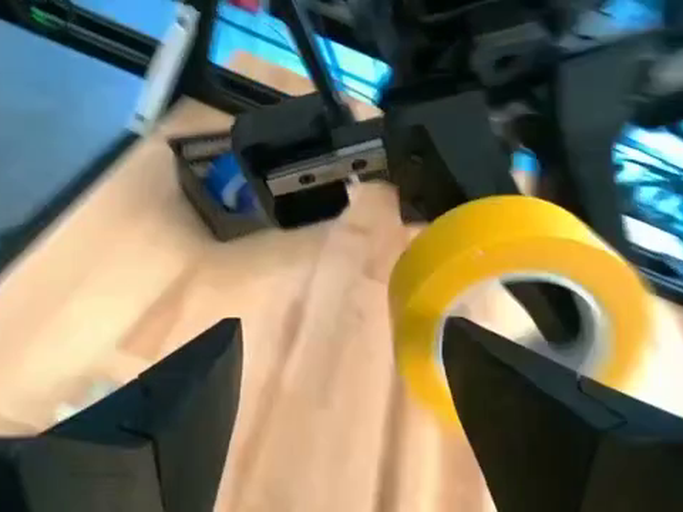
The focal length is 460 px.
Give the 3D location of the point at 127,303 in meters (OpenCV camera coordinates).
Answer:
(-0.170, 0.038, 0.354)

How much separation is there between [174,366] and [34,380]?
284mm

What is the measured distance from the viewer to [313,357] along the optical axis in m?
0.386

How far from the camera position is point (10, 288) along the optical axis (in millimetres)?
325

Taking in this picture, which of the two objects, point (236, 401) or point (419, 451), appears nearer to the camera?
point (236, 401)

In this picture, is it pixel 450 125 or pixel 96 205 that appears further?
pixel 96 205

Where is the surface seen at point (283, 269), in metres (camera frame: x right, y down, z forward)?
(-0.056, 0.013, 0.439)

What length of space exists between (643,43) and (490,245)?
0.096 m

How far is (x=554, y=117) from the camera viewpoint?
15.6 centimetres

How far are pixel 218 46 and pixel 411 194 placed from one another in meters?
0.465

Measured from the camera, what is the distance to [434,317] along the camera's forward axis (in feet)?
0.401

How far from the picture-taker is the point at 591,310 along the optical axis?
0.417 feet

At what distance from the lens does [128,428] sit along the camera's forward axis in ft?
0.187

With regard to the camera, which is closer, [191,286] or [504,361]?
[504,361]

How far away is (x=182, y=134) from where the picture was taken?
1.699 ft

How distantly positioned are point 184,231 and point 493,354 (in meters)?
0.384

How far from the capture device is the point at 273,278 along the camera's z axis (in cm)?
42.7

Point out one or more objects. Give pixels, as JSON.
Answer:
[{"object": "roll", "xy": [511, 285]}]
